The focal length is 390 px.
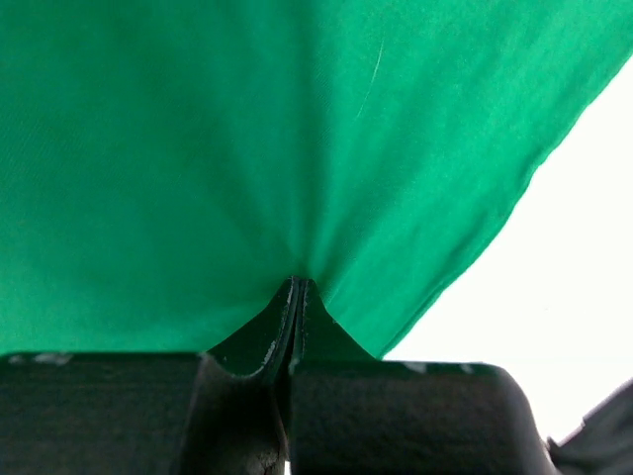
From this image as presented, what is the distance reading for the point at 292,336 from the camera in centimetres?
8.9

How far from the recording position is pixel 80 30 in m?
0.082

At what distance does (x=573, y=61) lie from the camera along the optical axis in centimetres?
14.1

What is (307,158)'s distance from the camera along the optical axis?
12.1 cm

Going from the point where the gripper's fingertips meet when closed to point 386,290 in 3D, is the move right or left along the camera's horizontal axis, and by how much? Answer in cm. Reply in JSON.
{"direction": "right", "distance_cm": 3.9}

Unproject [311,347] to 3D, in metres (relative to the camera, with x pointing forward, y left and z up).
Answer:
(0.081, 0.001, -0.023)

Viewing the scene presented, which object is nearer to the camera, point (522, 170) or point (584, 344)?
point (522, 170)

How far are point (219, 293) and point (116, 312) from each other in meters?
0.034

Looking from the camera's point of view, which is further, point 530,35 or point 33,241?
point 530,35

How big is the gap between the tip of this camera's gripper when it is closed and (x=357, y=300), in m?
0.038

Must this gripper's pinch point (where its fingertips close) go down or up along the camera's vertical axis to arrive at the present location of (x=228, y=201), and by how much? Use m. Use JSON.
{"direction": "up", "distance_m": 0.030}

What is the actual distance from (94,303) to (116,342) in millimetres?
20

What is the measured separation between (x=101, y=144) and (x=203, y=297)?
2.46 inches

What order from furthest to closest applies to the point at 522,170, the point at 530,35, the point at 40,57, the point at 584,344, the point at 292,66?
the point at 584,344
the point at 522,170
the point at 530,35
the point at 292,66
the point at 40,57

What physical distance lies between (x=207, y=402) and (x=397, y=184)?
0.384ft

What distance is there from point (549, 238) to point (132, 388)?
0.242m

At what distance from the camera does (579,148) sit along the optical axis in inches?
6.95

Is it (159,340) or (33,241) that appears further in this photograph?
(159,340)

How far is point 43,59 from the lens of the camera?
82mm

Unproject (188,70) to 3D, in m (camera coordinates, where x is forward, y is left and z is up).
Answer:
(0.094, 0.031, 0.041)

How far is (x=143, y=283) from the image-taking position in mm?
126

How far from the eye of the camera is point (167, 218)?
0.116 meters

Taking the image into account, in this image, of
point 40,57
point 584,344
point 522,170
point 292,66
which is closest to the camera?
point 40,57

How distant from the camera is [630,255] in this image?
0.975 feet

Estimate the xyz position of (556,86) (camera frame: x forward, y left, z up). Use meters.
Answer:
(0.145, -0.092, 0.058)

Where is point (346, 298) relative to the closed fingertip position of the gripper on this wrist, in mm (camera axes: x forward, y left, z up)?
(21, -20, -8)

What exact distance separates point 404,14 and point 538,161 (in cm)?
10.0
